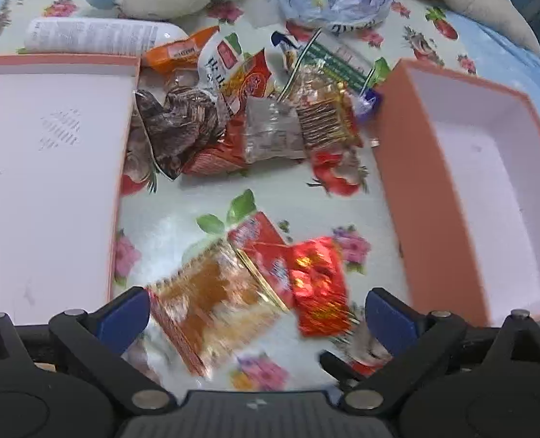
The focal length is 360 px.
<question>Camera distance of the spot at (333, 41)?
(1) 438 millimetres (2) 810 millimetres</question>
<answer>(1)</answer>
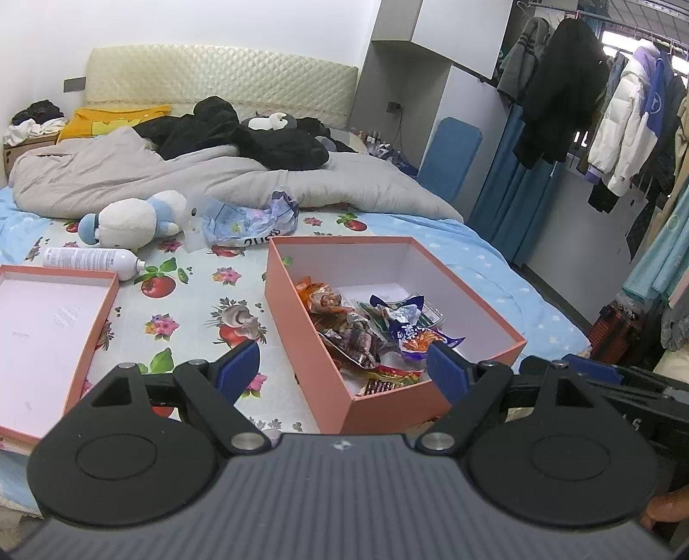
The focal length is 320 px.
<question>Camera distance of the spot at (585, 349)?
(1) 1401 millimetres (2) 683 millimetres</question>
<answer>(2)</answer>
